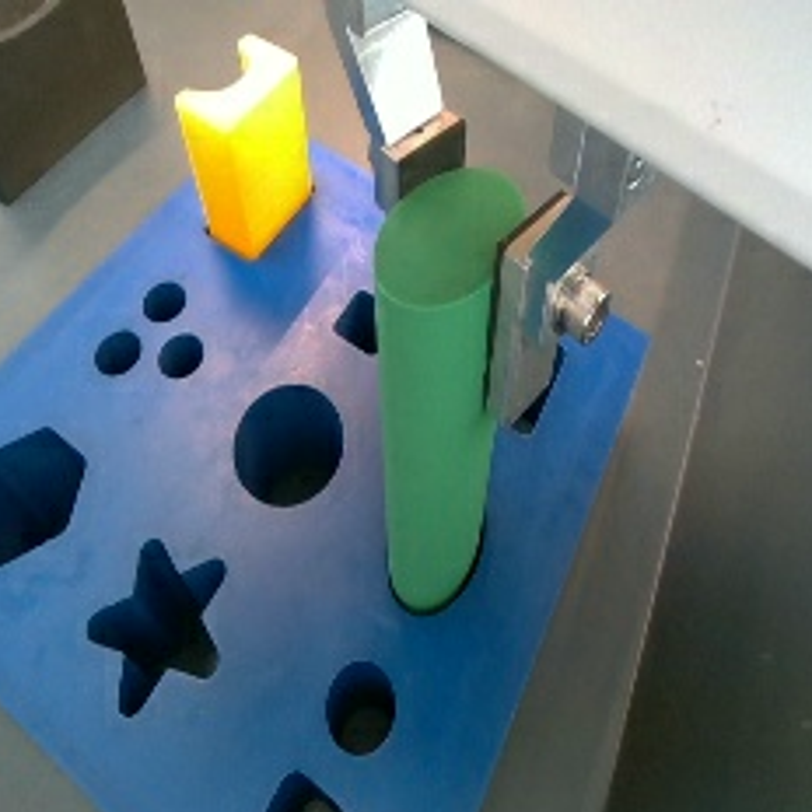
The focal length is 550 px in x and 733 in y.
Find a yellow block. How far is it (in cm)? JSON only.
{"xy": [243, 148], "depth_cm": 22.6}
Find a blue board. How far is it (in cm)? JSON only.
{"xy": [201, 754], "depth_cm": 17.1}
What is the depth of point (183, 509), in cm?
20.4
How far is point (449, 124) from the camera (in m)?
0.134
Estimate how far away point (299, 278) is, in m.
0.255
